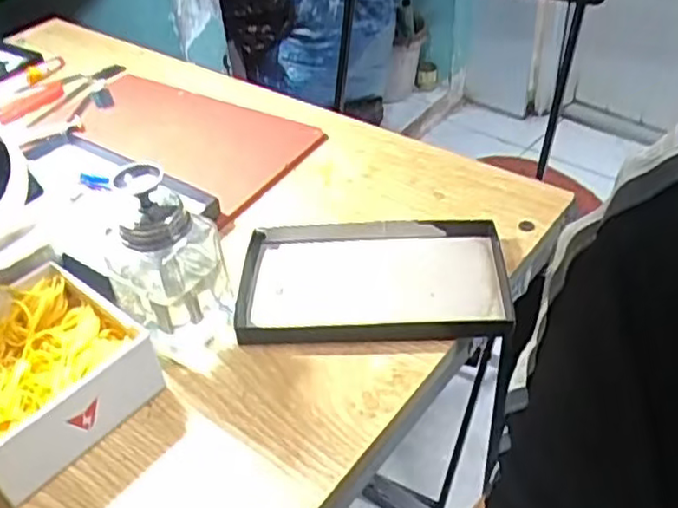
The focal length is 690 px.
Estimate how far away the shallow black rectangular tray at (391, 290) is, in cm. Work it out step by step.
Edges: (239, 284), (507, 277)
True span ≈ 17.9 cm
Apparent span = √((507 - 239)² + (284 - 277)²) = 268 px
Distance from the camera = focal length · true span / apparent span = 690 · 17.9 / 268 = 46.1 cm
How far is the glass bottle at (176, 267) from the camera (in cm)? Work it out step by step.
Edges: (143, 162), (188, 368)
True span ≈ 12.2 cm
Apparent span = √((188 - 143)² + (368 - 162)²) = 211 px
Distance from the camera = focal length · true span / apparent span = 690 · 12.2 / 211 = 39.9 cm
